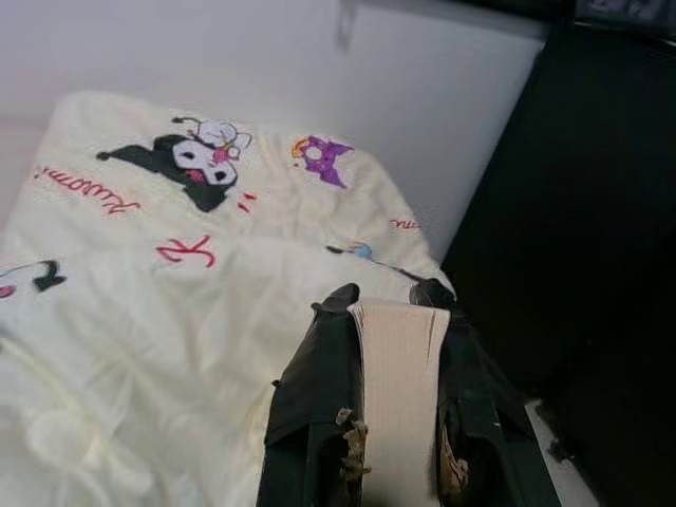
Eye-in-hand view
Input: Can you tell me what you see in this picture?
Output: I see my gripper over a cream-coloured fabric decorated with cartoon characters and red lettering, with a pale wall behind it and a large dark object on the right.
Input: Please tell me the depth of the blanket at (x=227, y=349) as seen from the camera.
Output: 364 millimetres
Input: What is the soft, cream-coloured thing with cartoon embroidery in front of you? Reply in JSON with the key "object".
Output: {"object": "a piece of fabric"}
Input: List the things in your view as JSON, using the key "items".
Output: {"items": ["cream fabric with cartoon designs", "black gripper with a beige part", "pale wall", "large dark object"]}
